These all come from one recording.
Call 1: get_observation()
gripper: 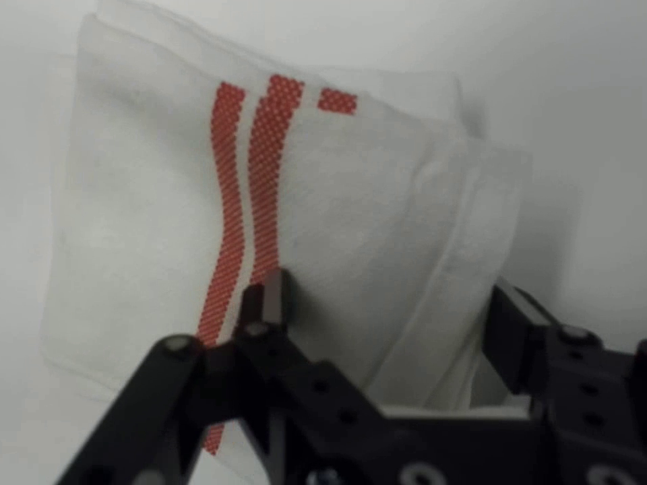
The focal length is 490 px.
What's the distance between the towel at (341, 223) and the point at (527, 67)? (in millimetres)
It comes to 78mm.
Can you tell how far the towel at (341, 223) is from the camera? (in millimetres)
155mm or so.
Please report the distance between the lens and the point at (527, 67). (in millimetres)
The point at (527, 67) sits about 164mm away.
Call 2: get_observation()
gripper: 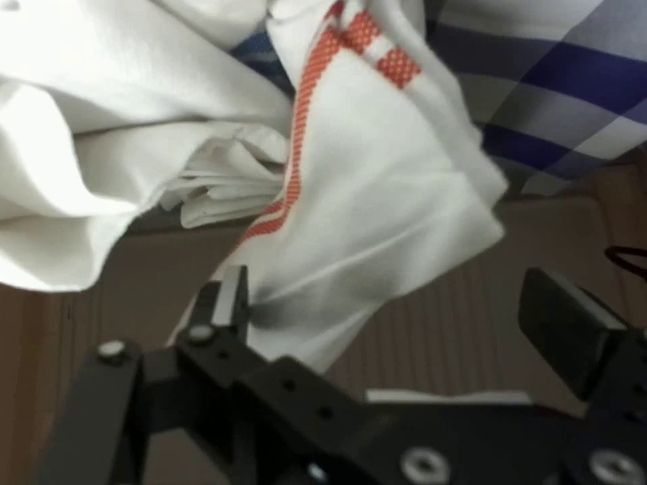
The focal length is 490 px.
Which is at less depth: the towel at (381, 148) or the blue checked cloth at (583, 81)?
Pretty sure it's the towel.
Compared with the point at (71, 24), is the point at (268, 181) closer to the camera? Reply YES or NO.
NO
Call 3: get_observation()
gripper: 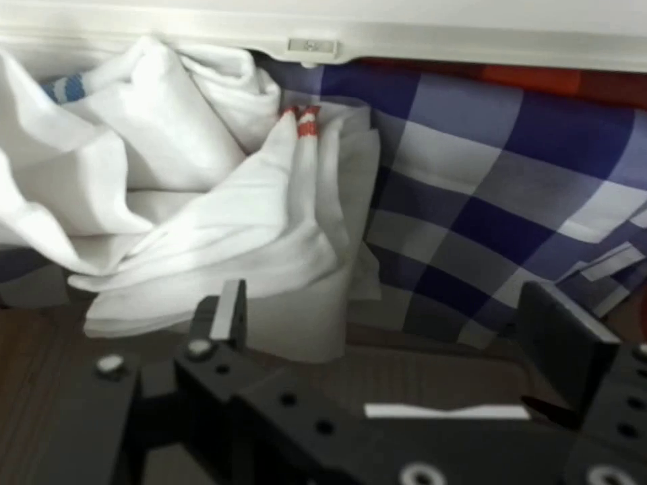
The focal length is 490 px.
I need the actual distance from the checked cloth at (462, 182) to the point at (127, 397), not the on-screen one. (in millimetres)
Close to 204mm.
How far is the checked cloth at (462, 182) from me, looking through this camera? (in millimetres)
The depth is 256mm.
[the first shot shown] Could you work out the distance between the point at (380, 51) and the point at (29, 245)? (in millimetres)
About 178mm.
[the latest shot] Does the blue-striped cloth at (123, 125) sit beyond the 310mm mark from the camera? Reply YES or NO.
NO
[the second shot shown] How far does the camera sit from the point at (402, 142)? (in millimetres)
Depth: 139mm.
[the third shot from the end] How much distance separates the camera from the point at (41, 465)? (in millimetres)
Approximately 259mm.
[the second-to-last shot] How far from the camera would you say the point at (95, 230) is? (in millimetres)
That's 169mm.
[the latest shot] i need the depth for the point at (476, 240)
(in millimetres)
Approximately 290mm.
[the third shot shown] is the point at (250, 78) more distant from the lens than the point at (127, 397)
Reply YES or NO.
YES
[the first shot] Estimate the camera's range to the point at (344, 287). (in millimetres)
About 157mm from the camera.
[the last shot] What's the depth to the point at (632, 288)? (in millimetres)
It's about 291mm away.
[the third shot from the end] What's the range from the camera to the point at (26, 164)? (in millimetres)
Maybe 210mm.
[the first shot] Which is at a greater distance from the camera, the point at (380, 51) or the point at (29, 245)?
That's the point at (29, 245).
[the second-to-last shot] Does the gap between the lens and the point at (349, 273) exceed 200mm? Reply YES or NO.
NO
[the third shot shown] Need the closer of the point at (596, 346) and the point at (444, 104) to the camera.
That's the point at (596, 346).
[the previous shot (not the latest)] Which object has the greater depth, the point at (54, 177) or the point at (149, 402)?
That would be the point at (54, 177).
